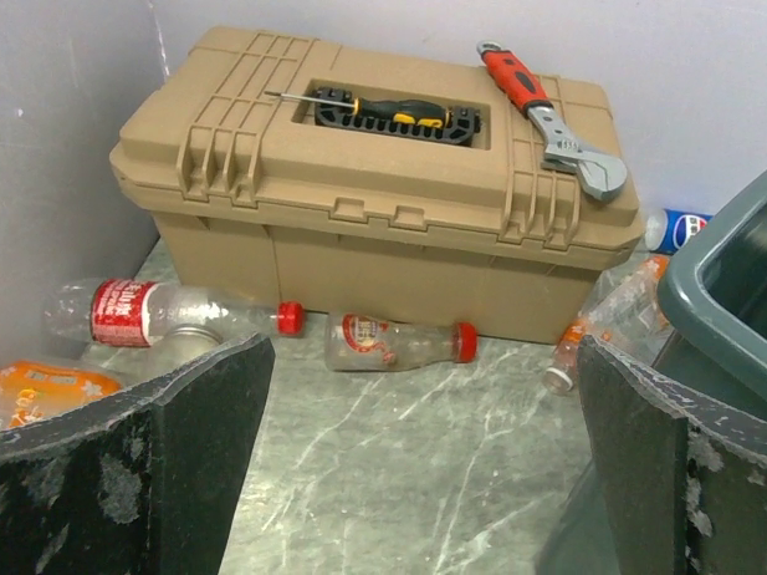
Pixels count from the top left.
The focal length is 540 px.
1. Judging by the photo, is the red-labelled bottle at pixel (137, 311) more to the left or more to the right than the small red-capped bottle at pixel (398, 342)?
left
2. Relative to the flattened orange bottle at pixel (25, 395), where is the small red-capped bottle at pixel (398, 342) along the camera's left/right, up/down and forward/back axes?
right by 278 millimeters, up by 28 millimeters, forward by 112 millimeters
